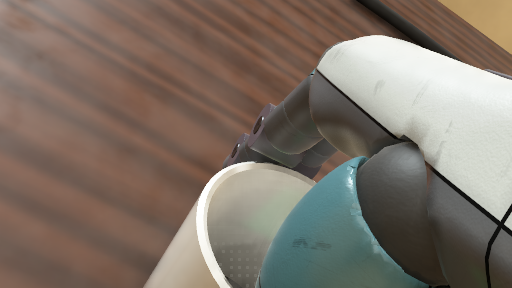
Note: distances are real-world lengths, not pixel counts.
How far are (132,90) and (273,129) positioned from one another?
0.152 meters

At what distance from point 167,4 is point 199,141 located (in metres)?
0.133

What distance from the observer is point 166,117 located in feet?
1.042

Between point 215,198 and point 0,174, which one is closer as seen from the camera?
point 215,198

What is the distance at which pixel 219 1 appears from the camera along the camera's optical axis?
431 millimetres

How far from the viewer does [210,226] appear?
229 mm

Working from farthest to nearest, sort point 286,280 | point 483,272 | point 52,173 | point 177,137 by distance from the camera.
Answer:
point 177,137 → point 52,173 → point 286,280 → point 483,272

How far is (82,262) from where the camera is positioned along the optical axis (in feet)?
0.770

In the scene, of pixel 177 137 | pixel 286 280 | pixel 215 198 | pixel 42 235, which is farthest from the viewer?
pixel 177 137

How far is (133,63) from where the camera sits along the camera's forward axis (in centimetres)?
33.0

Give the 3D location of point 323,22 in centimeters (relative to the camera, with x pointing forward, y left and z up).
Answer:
(51.3, -7.1, 12.7)

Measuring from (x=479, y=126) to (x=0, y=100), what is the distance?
0.819 ft

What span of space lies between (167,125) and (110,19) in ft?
0.305

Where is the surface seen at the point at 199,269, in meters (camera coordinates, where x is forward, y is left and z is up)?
(0.166, 0.019, -0.043)

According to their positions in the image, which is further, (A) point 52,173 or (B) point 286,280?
(A) point 52,173

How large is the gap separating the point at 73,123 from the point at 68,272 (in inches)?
3.48

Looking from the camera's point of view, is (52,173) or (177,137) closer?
(52,173)

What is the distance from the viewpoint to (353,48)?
141 millimetres

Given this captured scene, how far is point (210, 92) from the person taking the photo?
1.163ft

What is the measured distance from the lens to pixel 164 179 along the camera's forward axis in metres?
0.288

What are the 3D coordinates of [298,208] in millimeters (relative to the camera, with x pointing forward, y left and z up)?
(109, -9, -14)

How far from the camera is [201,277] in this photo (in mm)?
166
